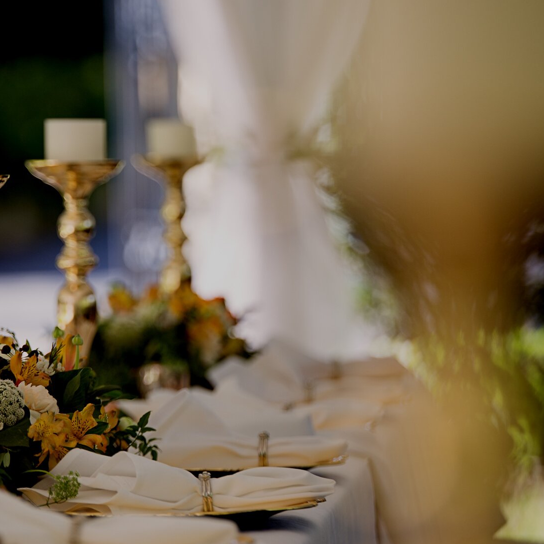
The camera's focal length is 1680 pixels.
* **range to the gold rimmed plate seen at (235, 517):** 1.72 m
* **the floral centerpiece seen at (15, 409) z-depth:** 1.76 m
